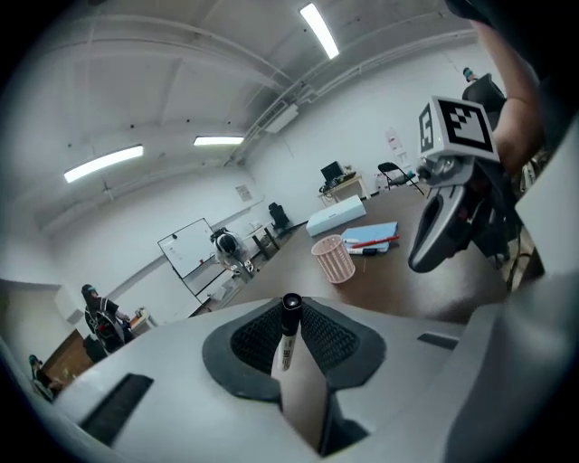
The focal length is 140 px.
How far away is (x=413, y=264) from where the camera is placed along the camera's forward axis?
0.396 feet

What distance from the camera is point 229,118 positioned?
2.543m

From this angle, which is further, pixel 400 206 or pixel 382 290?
pixel 400 206

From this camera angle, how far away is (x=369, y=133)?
2500 millimetres

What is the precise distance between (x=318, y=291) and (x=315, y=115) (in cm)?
406.9

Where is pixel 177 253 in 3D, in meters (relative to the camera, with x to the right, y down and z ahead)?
(-2.364, 0.485, 2.374)

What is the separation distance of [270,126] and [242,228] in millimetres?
2950

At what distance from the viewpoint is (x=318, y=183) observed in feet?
12.100

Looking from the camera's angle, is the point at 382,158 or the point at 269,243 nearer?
the point at 382,158

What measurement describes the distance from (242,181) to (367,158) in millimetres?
3875

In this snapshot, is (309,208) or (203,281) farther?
(309,208)

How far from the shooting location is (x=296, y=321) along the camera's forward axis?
104 millimetres

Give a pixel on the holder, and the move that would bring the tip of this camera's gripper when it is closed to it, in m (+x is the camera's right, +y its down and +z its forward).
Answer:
[333, 258], offset (0.092, 0.011, 0.199)

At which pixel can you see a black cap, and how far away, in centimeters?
(289, 311), 10.3 centimeters

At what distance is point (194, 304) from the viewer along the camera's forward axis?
2357 millimetres

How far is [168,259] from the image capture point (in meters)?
2.207

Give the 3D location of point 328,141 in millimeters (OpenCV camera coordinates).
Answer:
(966, -2265, 3053)

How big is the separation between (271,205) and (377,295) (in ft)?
15.278

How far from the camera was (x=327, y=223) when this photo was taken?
716 millimetres
